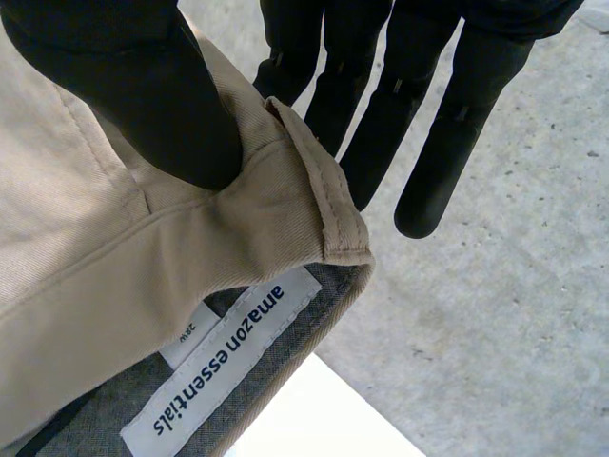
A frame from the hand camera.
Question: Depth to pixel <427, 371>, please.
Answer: 529mm

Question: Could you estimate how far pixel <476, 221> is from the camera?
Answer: 502mm

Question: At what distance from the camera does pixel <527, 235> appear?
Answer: 486mm

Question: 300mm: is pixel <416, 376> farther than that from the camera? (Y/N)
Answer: Y

